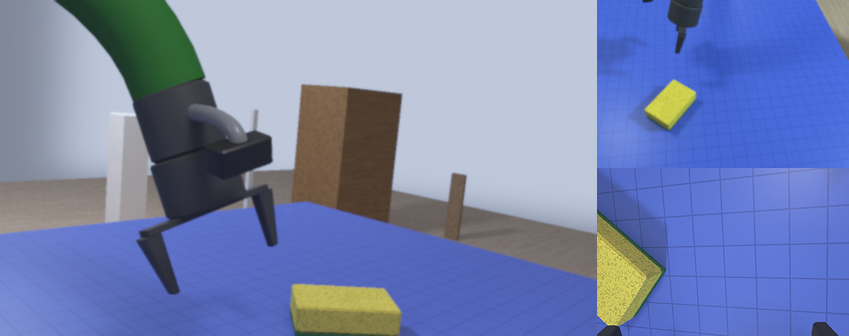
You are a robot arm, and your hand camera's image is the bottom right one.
| lateral correction for the sponge at (622,274) | Left. |
| gripper approach distance the sponge at (622,274) | 7.7cm. |
